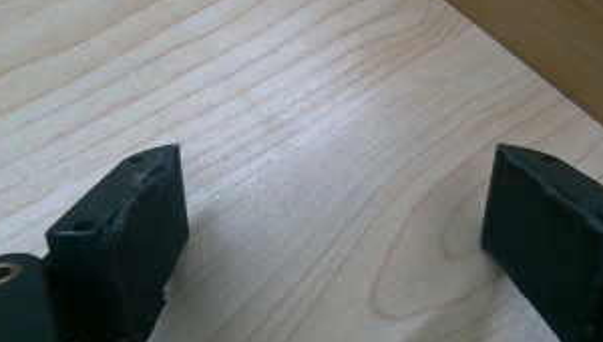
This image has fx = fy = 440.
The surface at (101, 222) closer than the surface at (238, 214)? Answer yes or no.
Yes
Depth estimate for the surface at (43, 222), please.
Approximately 10.4 centimeters
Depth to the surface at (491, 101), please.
Approximately 11.9 centimeters
